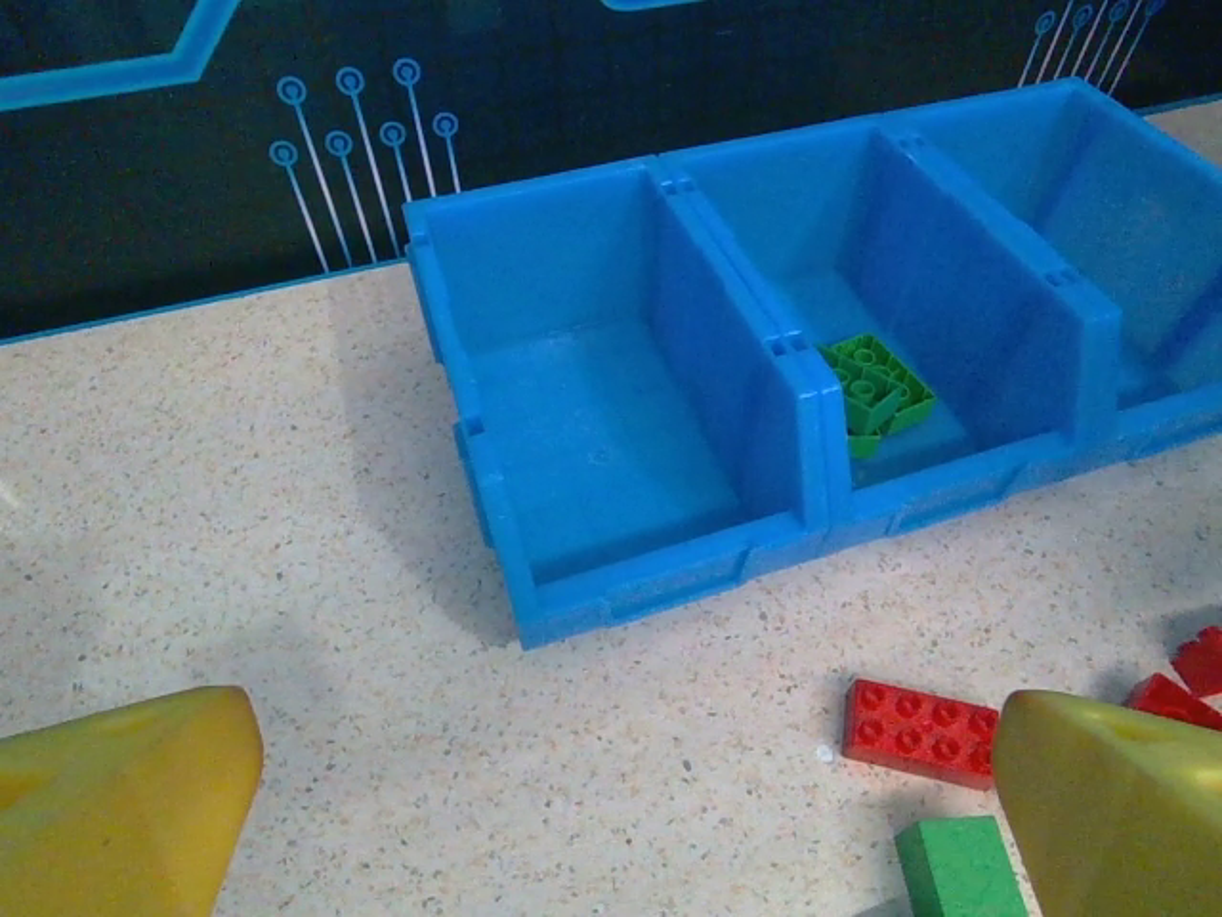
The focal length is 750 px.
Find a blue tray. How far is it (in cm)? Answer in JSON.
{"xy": [631, 316], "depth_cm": 50.6}
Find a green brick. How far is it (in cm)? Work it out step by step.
Pixel: (951, 858)
Opposite edges: (904, 873), (1010, 865)
Span in pixels = sqrt((1010 - 904)^2 + (873 - 865)^2) = 106 px
Real span ≈ 4.1 cm
Depth = focal length * real span / span in pixels = 750 * 4.1 / 106 = 29.0 cm
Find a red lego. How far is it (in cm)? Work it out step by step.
Pixel: (905, 730)
Opposite edges: (912, 772), (930, 695)
Span in pixels = sqrt((930 - 912)^2 + (772 - 695)^2) = 79 px
Real span ≈ 3.4 cm
Depth = focal length * real span / span in pixels = 750 * 3.4 / 79 = 32.3 cm
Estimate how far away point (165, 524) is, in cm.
41.8
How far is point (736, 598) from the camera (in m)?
0.387
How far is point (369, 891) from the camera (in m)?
0.307
